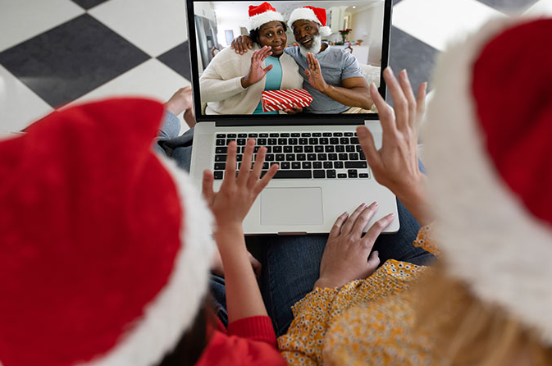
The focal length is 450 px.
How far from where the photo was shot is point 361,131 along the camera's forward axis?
68 cm

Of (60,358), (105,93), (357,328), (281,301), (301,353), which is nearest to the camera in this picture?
(60,358)

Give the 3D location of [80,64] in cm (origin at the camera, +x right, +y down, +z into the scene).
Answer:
(-69, -42, 159)

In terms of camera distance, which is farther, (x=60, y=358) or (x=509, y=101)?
(x=60, y=358)

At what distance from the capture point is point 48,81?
155 cm

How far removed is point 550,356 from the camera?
0.37m

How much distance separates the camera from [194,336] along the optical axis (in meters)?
0.47

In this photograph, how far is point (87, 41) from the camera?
1652 millimetres

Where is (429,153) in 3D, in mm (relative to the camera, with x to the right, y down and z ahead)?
(131, -25, 376)

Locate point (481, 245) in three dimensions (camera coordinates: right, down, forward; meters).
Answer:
(0.15, 0.05, 0.33)

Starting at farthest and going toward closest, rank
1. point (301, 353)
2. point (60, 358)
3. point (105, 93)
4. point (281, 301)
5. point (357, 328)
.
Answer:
1. point (105, 93)
2. point (281, 301)
3. point (301, 353)
4. point (357, 328)
5. point (60, 358)

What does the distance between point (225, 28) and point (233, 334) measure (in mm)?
573

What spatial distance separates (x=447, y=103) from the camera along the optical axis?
350 millimetres

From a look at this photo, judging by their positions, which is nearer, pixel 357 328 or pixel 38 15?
pixel 357 328

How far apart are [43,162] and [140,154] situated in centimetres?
7

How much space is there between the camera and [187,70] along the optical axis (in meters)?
1.57

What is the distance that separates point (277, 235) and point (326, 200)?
0.40 feet

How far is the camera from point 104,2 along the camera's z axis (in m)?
1.77

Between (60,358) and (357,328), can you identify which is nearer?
(60,358)

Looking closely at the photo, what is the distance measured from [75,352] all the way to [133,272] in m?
0.09

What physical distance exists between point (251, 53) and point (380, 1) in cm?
27

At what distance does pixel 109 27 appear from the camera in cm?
169

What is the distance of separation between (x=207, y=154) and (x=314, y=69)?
29 centimetres
